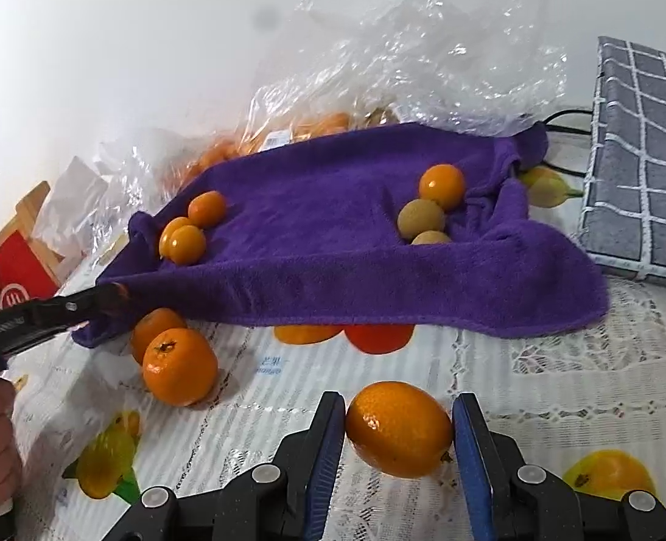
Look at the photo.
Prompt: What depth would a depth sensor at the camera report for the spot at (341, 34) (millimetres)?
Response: 411

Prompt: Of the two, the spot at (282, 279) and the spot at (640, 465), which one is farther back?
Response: spot at (282, 279)

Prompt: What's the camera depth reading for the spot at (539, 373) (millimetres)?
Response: 133

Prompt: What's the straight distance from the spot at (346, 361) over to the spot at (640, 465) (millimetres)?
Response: 139

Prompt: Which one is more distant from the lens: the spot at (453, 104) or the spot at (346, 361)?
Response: spot at (453, 104)

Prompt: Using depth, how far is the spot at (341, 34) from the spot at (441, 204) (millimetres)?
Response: 319

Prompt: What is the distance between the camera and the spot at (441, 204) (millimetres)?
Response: 235

